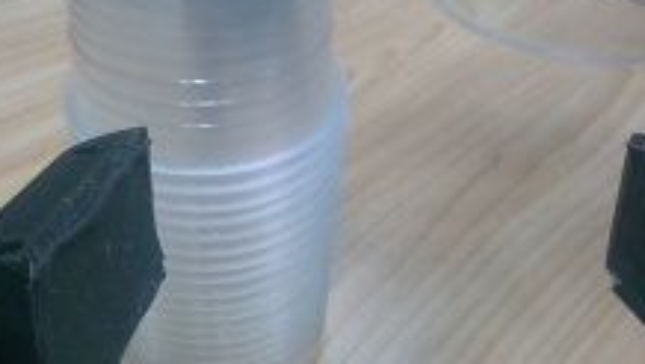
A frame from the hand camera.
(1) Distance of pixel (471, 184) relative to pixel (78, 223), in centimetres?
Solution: Straight line: 22.6 cm.
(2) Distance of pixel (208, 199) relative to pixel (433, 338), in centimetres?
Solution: Straight line: 10.8 cm.
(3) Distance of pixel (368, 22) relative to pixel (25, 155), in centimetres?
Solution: Straight line: 21.2 cm.
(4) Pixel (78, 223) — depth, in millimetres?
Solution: Roughly 75 mm.
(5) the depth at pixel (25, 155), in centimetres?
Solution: About 27.9 cm from the camera.
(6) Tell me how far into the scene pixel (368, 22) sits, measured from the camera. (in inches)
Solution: Around 15.4 in.
